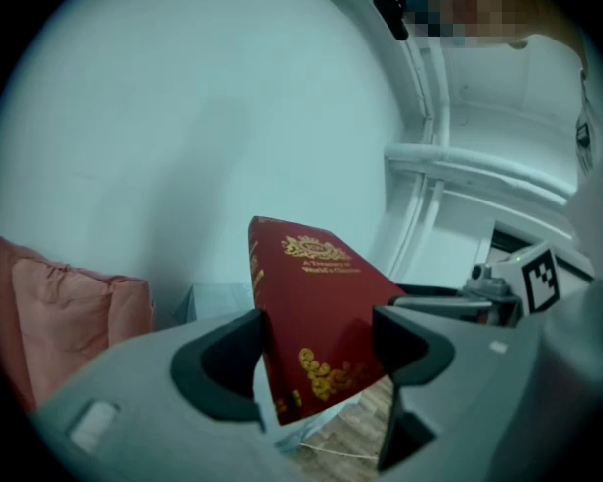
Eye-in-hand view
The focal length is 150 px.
In this image, point x=398, y=245 is behind point x=298, y=212 by roughly 18.3 inches.
Going straight from point x=433, y=302 to point x=298, y=212 covers 29.5 inches.
Point x=375, y=218 lies at a distance from point x=327, y=111 of about 43.7 inches.
